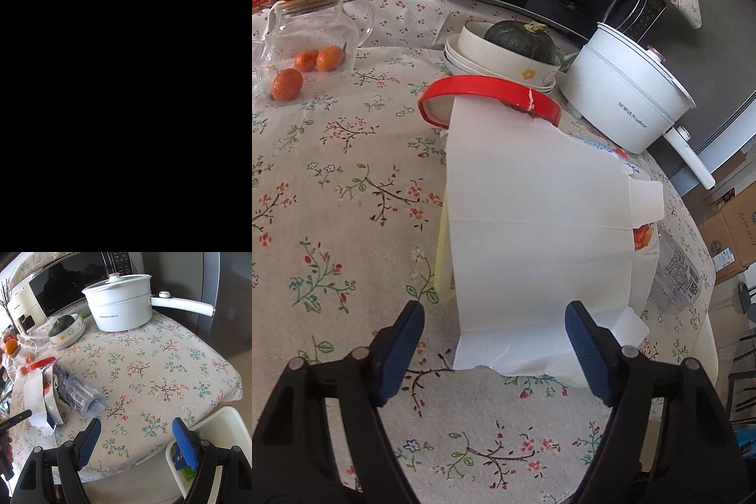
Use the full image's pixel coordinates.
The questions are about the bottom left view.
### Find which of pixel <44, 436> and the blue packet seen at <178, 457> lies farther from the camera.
blue packet seen at <178, 457>

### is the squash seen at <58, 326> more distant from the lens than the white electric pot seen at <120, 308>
Yes.

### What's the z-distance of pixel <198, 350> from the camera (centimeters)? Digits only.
28.0

